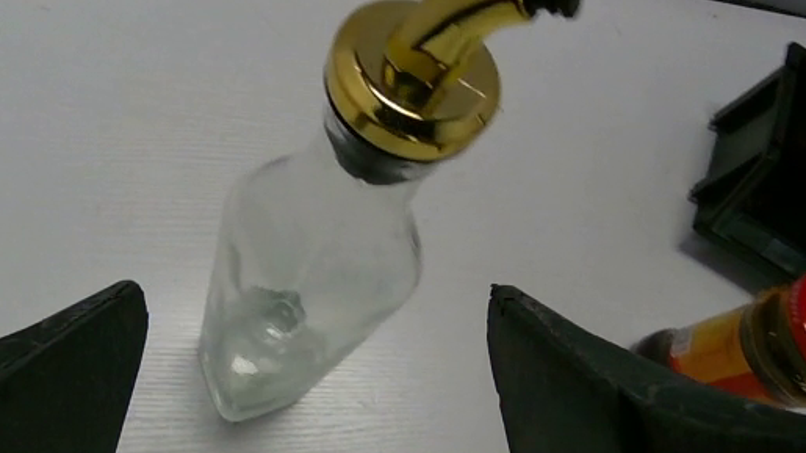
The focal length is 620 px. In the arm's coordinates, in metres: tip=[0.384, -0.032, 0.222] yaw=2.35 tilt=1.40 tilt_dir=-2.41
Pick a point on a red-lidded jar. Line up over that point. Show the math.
Red-lidded jar: at (770, 348)
Spot straight below the gripper: (223, 444)
Error right in the image ≈ 0.257 m
Error up in the image ≈ 0.038 m
Image right, in the arm's axes = (cos(yaw), sin(yaw)) = (cos(2.35), sin(2.35)) = (-0.703, 0.711)
Image up, in the arm's axes = (-sin(yaw), cos(yaw)) = (-0.711, -0.703)
Move = error right × image right + error up × image up = 0.257 × (-0.703, 0.711) + 0.038 × (-0.711, -0.703) = (-0.208, 0.156) m
Goal = tip + move = (0.384, -0.032) + (-0.208, 0.156) = (0.176, 0.124) m
Distance to move = √((-0.208)² + 0.156²) = 0.260 m
Lined up to begin with (within 0.02 m)? 0.260 ≥ 0.02, so no
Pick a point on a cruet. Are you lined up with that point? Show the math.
Cruet: at (318, 254)
Spot straight below the gripper: (223, 444)
Error right in the image ≈ 0.004 m
Error up in the image ≈ 0.018 m
Image right, in the arm's axes = (cos(yaw), sin(yaw)) = (cos(2.35), sin(2.35)) = (-0.703, 0.711)
Image up, in the arm's axes = (-sin(yaw), cos(yaw)) = (-0.711, -0.703)
Move = error right × image right + error up × image up = 0.004 × (-0.703, 0.711) + 0.018 × (-0.711, -0.703) = (-0.016, -0.010) m
Goal = tip + move = (0.384, -0.032) + (-0.016, -0.010) = (0.368, -0.042) m
Distance to move = √((-0.016)² + (-0.010)²) = 0.019 m
Lined up (within 0.02 m)? 0.019 < 0.02, so yes
